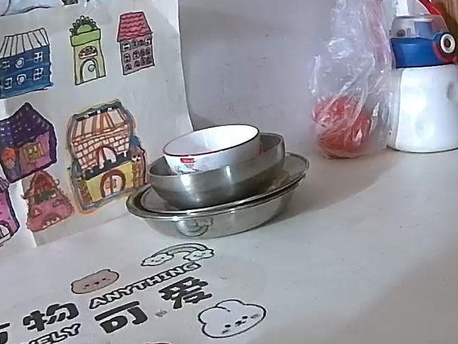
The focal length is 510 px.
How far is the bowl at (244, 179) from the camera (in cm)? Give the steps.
Real span ≈ 11.3 cm
Opposite edges: (154, 189), (284, 158)
Span in pixels = √((284 − 154)² + (189 − 158)²) = 134 px
Depth = focal length × real span ÷ span in pixels = 510 × 11.3 ÷ 134 = 43.0 cm
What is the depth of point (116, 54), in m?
0.474
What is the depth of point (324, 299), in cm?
30.7
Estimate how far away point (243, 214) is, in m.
0.411
